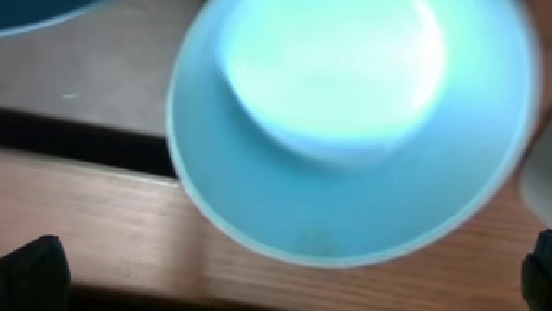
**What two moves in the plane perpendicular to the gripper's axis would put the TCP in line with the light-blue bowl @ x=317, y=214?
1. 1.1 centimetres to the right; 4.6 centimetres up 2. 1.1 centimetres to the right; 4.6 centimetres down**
2

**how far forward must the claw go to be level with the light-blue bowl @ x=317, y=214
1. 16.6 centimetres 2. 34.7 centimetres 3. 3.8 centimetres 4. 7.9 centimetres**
4

